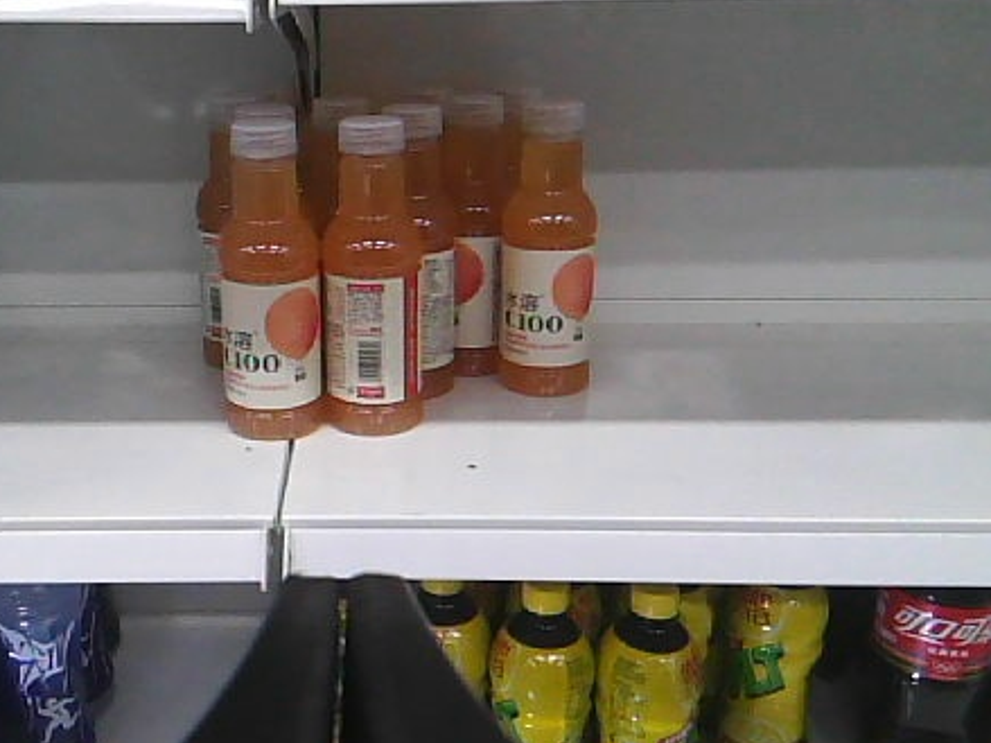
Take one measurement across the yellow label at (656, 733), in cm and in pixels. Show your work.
Actual size ≈ 5.2 cm
Endpoints: (604, 729), (687, 736)
Apparent size = √((687 - 604)² + (736 - 729)²) = 83 px
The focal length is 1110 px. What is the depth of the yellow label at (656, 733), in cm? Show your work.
Depth = focal length · actual size / apparent size = 1110 · 5.2 / 83 = 69.5 cm
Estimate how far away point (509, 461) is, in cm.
67.9
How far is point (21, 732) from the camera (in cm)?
83.2
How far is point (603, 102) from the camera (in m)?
0.871
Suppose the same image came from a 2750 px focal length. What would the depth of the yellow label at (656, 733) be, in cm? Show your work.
Depth = focal length · actual size / apparent size = 2750 · 5.2 / 83 = 172.3 cm
